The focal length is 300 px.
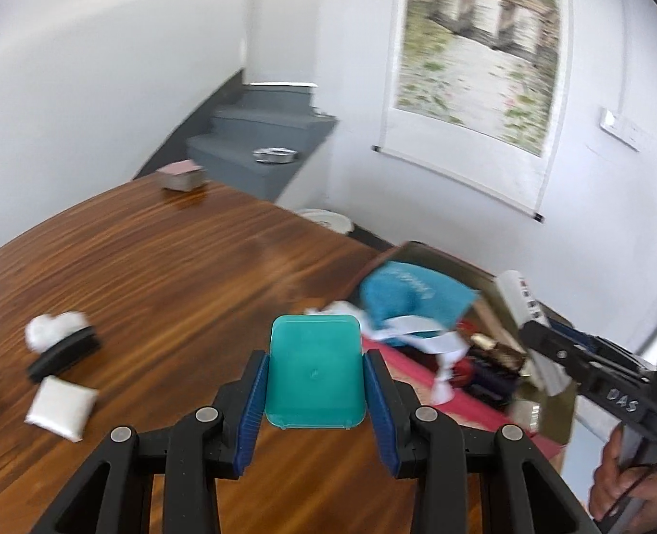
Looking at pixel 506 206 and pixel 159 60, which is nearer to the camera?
pixel 506 206

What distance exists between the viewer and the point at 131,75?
1179 millimetres

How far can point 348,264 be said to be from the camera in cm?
40.8

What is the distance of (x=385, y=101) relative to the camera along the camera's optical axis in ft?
3.78

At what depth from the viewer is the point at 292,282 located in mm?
366

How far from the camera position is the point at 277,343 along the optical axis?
12.2 centimetres

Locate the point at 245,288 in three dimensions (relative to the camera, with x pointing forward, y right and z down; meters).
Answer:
(0.349, -0.101, 0.026)

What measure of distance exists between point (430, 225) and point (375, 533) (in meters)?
1.26

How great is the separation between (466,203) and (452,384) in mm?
1087

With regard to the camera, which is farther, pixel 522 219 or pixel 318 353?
pixel 522 219

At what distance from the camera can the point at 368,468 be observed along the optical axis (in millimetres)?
191

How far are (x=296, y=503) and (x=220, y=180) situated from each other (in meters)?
1.68

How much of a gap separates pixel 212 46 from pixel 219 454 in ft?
7.23

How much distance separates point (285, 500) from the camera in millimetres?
164

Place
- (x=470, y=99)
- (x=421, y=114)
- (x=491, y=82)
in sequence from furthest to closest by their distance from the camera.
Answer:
(x=421, y=114) → (x=470, y=99) → (x=491, y=82)

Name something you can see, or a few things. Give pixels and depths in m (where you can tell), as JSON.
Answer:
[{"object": "remote", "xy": [518, 293], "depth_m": 0.189}, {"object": "teal plastic box", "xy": [313, 394], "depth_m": 0.108}, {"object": "black stapler", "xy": [63, 358], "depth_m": 0.204}, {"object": "wooden table", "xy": [183, 279], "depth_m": 0.351}, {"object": "white cotton wad", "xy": [51, 329]}, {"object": "open storage box", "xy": [414, 377]}]

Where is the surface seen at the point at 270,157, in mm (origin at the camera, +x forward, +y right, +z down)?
(1272, -262, -506)

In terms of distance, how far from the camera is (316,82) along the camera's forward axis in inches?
54.48
